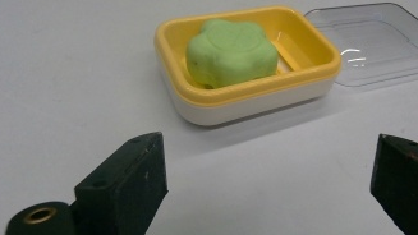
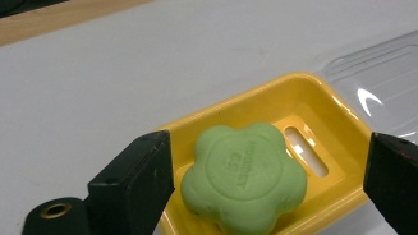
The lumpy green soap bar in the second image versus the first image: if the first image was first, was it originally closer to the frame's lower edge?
No
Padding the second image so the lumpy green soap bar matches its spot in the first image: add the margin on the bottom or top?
Bottom
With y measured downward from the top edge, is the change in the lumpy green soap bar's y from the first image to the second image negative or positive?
Positive
